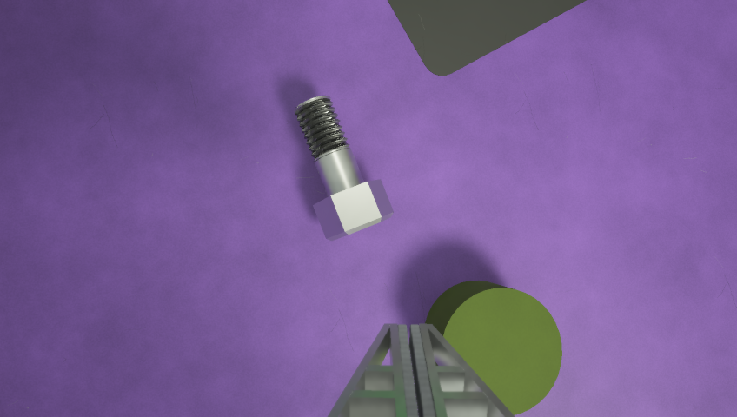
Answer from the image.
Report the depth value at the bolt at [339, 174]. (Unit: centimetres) 19.2 centimetres
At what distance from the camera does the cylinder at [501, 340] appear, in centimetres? 18.8 centimetres
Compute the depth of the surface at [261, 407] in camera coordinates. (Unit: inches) 8.1 inches
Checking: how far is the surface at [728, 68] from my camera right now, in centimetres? 24.7 centimetres
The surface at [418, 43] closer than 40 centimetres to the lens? yes
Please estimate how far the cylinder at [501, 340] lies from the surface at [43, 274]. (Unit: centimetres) 22.1 centimetres
